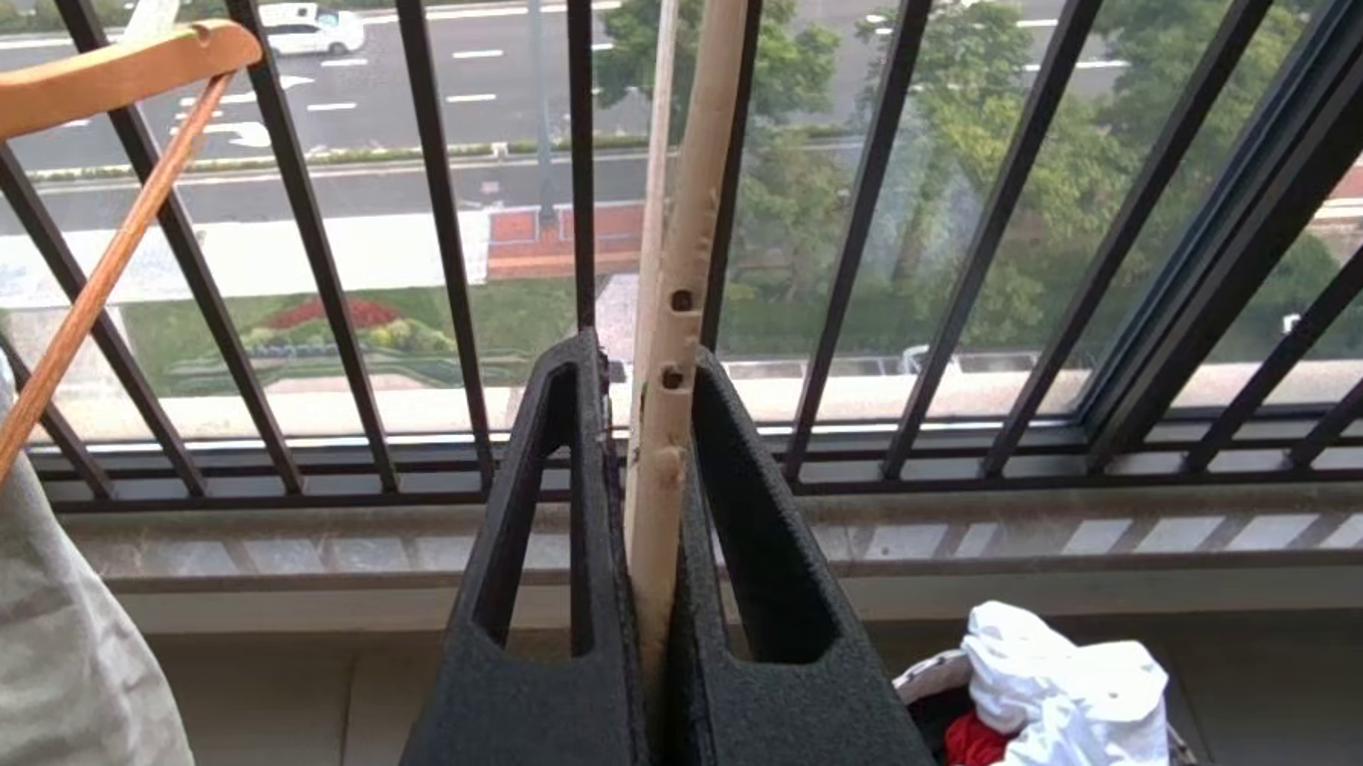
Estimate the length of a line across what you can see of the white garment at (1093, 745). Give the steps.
True size ~ 15.5 cm
Edges: (1006, 750), (1168, 742)
Apparent size = sqrt((1168 - 1006)**2 + (750 - 742)**2) = 162 px
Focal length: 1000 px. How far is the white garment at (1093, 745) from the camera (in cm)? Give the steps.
Depth = focal length * true size / apparent size = 1000 * 15.5 / 162 = 95.7 cm
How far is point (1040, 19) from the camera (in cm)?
79.6
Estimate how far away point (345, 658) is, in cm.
155.9
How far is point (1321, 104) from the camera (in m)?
0.88
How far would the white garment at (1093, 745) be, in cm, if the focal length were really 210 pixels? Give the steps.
Depth = focal length * true size / apparent size = 210 * 15.5 / 162 = 20.1 cm
